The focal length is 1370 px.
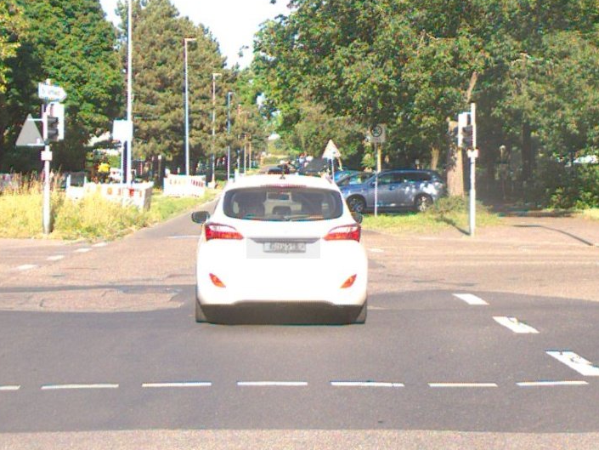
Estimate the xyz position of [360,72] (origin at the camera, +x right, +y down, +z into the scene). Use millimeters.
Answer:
(1822, -4314, 40708)

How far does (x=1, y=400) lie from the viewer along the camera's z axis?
9.69 m

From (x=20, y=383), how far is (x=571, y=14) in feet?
119

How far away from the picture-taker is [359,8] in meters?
39.7

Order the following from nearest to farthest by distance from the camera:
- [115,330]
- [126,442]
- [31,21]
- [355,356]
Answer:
[126,442] → [355,356] → [115,330] → [31,21]

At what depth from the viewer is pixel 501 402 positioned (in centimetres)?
961

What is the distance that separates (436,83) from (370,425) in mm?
34621

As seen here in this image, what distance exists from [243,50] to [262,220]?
30630 millimetres

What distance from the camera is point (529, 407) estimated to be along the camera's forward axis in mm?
9366

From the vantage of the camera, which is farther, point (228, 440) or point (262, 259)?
point (262, 259)

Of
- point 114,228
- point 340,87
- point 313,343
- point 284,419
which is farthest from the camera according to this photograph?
point 340,87

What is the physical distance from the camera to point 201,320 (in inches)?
543

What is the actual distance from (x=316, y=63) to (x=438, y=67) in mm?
6371

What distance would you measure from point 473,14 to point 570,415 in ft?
102

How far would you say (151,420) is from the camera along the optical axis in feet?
28.4

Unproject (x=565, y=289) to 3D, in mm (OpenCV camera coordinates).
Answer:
(3590, 830, 18500)

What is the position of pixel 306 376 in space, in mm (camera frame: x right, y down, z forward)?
(52, 1103, 10539)

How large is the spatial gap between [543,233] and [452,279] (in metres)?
15.3

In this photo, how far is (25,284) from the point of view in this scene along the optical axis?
65.1ft

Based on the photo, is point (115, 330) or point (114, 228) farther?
point (114, 228)

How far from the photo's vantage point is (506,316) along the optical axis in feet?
49.7

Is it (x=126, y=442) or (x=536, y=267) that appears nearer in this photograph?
(x=126, y=442)

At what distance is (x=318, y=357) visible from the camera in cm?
1161
